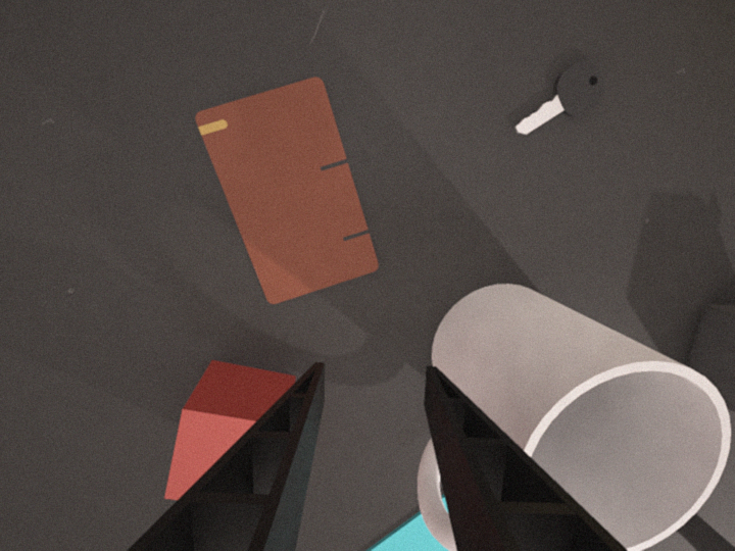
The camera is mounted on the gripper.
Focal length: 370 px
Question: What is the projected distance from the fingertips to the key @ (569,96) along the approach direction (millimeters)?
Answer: 73 mm

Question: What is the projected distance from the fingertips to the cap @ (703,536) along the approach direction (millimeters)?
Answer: 87 mm

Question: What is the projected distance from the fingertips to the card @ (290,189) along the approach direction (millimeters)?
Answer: 61 mm

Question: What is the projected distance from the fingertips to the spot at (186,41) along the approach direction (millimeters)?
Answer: 55 mm

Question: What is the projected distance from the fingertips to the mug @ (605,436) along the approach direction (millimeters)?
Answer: 35 mm

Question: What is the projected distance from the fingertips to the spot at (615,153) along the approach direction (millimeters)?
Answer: 81 mm

